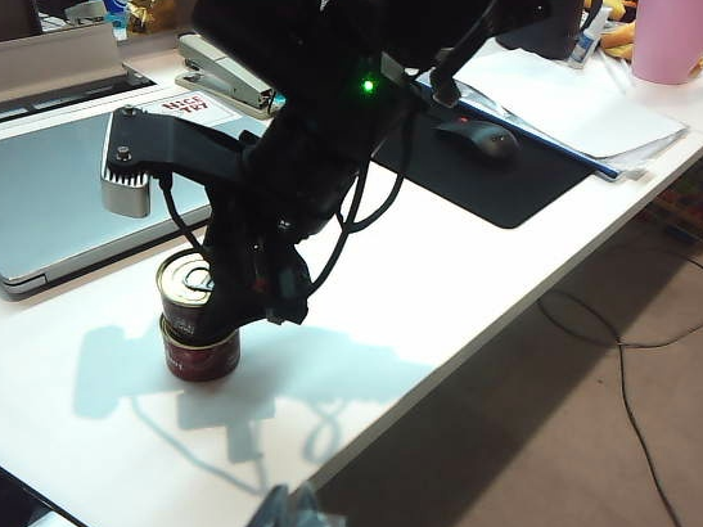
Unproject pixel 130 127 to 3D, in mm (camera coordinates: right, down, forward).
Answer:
(-116, -71, 308)

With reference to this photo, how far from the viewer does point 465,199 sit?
62.7cm

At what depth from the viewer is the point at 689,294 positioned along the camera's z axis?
1.862 metres

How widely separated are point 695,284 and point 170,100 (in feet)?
5.960

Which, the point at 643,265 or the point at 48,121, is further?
the point at 643,265

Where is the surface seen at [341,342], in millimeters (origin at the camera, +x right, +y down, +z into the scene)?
(-8, 61, 447)

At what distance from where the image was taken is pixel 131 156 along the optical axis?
29.5 centimetres

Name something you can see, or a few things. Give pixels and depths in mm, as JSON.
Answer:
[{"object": "closed laptop", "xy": [44, 197], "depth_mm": 524}, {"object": "stapler", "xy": [229, 77], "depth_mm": 748}]

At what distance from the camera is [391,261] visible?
0.533 metres

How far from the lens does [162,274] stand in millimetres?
379

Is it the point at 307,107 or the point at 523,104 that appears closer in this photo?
the point at 307,107

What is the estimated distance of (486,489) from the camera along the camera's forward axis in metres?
1.260

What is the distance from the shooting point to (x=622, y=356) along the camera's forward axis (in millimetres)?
1621

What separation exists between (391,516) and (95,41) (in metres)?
1.004

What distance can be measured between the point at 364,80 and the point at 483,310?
262 millimetres

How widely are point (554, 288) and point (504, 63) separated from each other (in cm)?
106.6

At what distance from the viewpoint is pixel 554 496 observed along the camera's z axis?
1.260m
